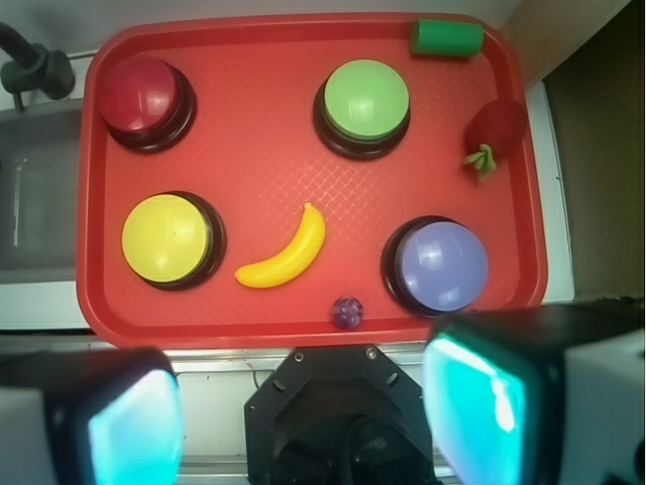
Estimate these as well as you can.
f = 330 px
which nearer pixel (425,175) or the blue button = blue button
banana (x, y) = (285,256)
tray (x, y) = (262,172)
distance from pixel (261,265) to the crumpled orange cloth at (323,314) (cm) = Not in view
